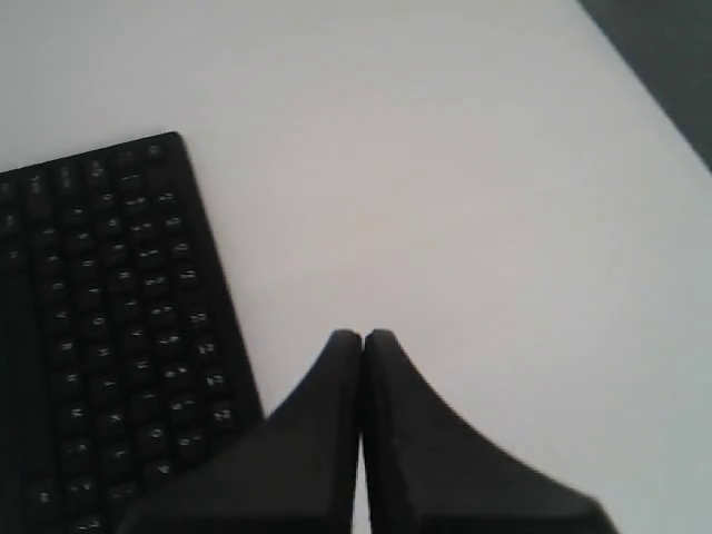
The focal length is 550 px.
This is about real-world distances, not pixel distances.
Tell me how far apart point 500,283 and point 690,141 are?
0.22 m

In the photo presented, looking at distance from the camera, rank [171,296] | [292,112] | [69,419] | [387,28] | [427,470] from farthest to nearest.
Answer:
[387,28]
[292,112]
[171,296]
[69,419]
[427,470]

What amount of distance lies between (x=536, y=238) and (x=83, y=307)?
0.30 meters

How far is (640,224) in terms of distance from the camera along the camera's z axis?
1.370 ft

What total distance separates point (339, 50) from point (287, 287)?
210 mm

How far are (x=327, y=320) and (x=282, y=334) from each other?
0.100 feet

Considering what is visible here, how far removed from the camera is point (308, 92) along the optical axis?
16.96 inches

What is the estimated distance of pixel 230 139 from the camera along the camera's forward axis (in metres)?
0.41

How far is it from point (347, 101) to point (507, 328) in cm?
21.0

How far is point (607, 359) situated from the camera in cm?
37.1

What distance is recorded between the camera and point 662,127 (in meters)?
0.46

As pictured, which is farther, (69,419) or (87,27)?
(87,27)

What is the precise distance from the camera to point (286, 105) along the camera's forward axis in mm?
424

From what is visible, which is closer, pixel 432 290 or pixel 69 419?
pixel 69 419

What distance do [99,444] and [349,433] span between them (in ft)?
0.87

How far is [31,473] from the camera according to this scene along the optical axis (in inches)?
11.18

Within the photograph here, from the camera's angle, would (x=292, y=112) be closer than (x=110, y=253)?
No

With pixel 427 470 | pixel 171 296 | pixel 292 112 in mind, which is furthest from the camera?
pixel 292 112

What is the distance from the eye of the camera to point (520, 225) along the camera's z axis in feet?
1.32

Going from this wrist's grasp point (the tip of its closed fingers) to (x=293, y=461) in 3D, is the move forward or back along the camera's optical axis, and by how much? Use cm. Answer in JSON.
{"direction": "back", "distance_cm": 5.5}

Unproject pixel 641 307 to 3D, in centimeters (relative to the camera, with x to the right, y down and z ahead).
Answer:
(20.1, 4.5, 38.9)

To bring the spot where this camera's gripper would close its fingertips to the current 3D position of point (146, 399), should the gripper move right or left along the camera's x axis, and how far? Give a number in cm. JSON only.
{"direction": "left", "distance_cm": 11.6}

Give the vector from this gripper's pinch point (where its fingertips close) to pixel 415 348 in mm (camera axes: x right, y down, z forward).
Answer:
(38, 34, 237)

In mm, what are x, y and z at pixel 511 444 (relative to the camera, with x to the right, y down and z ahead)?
(96, 124, 341)

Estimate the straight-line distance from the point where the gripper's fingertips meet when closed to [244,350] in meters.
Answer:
0.22

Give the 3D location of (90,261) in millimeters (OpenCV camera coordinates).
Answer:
(-161, 11, 336)

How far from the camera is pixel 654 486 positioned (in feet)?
1.11
